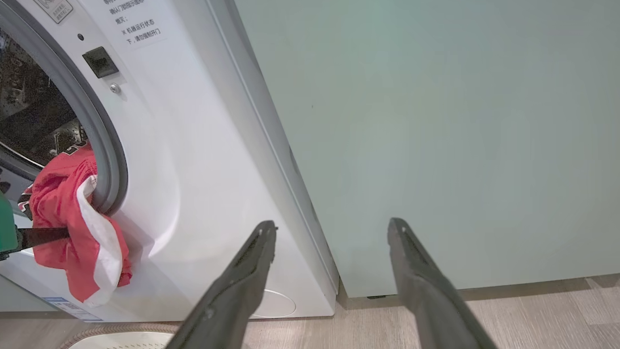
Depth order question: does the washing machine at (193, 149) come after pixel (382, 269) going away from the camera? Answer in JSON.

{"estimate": false}

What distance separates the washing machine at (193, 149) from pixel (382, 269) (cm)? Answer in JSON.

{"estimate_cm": 28.3}

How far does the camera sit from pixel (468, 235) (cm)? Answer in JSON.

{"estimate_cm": 31.8}

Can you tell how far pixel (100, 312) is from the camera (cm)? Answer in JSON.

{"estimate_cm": 59.6}

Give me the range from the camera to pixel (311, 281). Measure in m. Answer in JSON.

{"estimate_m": 0.408}

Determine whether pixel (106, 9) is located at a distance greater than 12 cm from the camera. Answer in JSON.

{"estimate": true}

